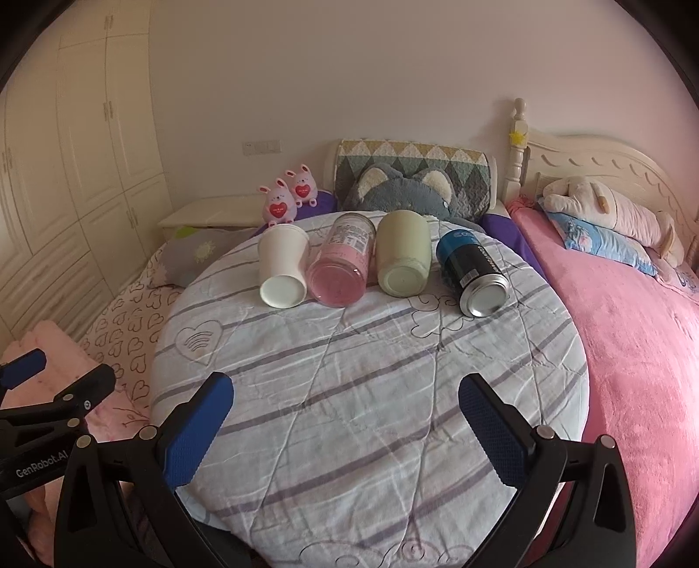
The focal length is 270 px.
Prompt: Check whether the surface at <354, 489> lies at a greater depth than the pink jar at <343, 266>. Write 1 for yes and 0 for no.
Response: 0

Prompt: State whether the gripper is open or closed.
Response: The gripper is open, with its two jaws spread apart.

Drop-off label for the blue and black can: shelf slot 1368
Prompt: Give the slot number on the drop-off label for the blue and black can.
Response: The label gives shelf slot 1368.

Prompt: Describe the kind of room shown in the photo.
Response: It is a bedroom with a bed and built-in wardrobes.

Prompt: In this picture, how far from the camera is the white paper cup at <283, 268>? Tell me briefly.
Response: 293 mm from the camera.

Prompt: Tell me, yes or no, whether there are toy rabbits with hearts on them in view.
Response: Yes, there are pink toy rabbits with red hearts on them.

